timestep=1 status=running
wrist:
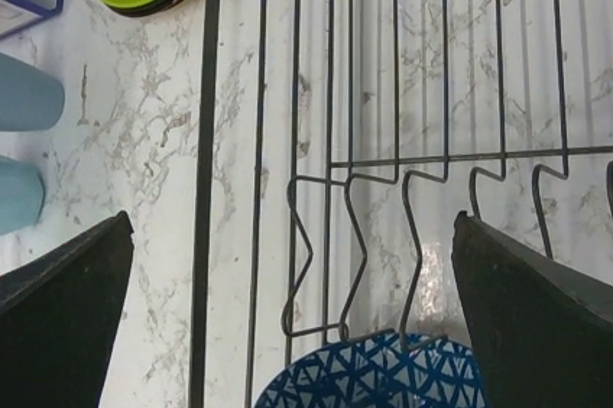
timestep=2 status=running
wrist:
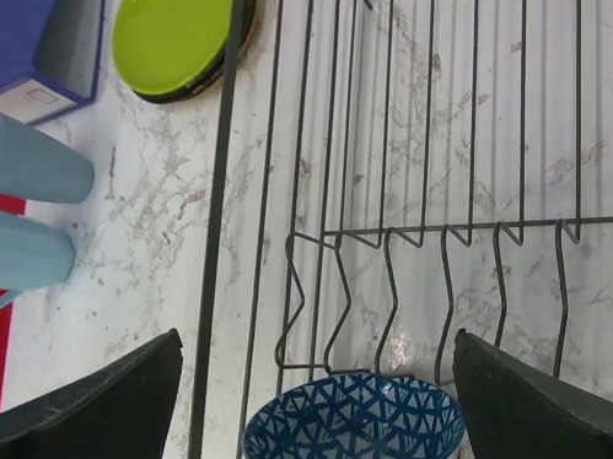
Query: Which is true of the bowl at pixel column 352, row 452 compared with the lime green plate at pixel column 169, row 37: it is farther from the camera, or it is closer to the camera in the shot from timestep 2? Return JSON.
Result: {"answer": "closer"}
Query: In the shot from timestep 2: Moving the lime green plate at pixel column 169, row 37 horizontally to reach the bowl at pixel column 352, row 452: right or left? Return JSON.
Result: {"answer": "right"}
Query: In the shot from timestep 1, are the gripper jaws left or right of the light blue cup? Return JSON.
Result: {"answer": "right"}
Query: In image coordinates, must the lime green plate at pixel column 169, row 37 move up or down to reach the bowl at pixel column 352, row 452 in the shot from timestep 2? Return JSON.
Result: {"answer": "down"}
